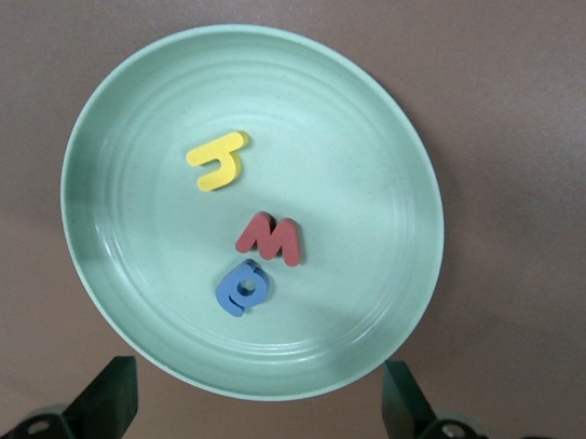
Prompt: Where do I need to move, side to side and up and down, to be pointing at the pale mint-green ridged plastic plate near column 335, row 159, in millimeters? A rough figure will do.
Response: right: 35 mm / up: 90 mm

Prompt: How far away along the pointing direction is the pale mint-green ridged plastic plate from the gripper fingertips, in millimeters? A rough figure will do.
Response: ~57 mm

